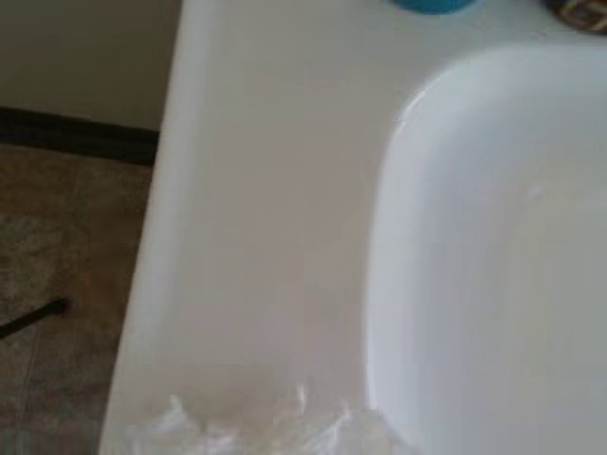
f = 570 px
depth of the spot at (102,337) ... 103.5 cm.
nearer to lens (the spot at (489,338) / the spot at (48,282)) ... The spot at (489,338).
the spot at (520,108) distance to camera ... 30.6 cm.
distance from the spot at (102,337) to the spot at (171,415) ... 84.3 cm.
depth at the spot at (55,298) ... 104.4 cm.
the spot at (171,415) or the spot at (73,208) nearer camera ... The spot at (171,415).
